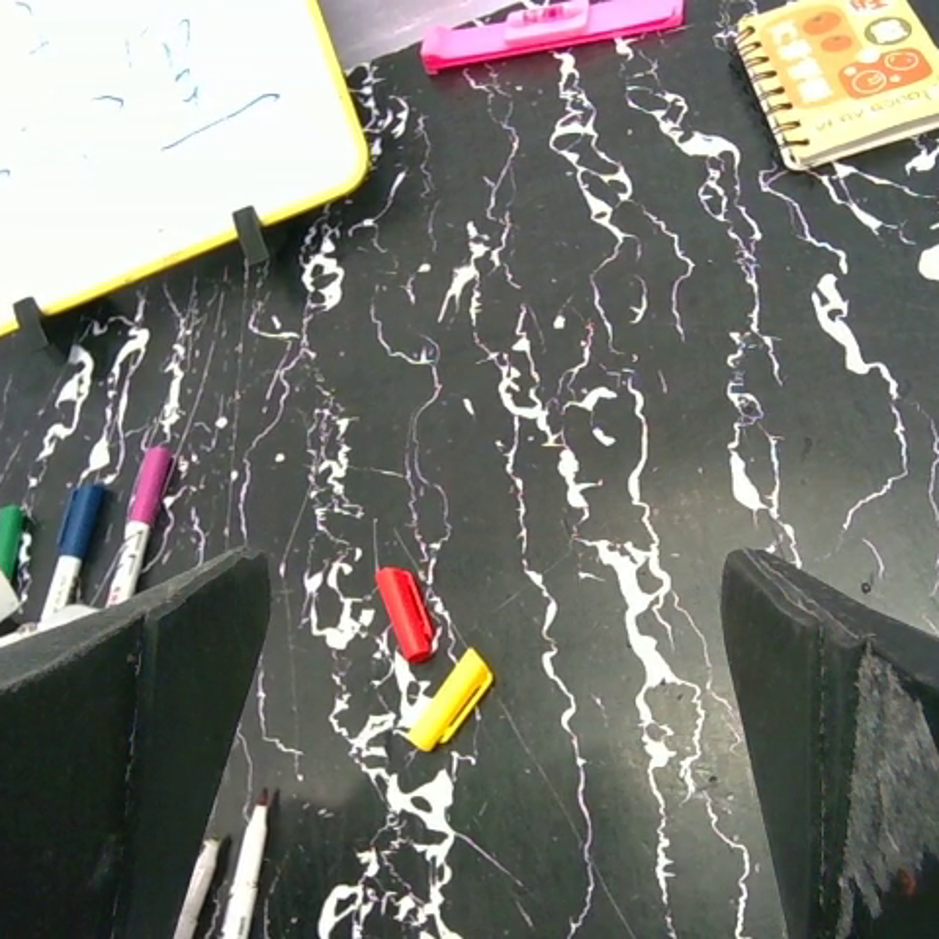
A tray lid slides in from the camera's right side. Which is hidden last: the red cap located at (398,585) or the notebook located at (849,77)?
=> the red cap
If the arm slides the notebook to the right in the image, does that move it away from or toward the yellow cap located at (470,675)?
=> away from
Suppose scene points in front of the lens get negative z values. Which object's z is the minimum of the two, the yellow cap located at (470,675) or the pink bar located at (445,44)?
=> the pink bar
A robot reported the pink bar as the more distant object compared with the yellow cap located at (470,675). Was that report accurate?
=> yes
